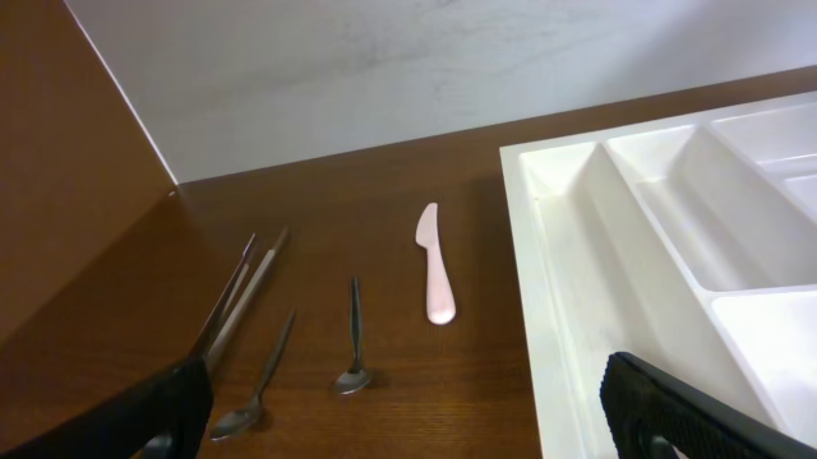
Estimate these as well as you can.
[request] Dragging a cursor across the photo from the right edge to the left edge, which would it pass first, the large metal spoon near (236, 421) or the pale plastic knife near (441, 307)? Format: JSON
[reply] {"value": "the pale plastic knife"}
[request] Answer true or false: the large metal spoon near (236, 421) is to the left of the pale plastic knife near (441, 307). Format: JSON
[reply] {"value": "true"}
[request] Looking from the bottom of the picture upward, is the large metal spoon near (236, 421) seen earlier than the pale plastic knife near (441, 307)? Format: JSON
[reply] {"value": "yes"}
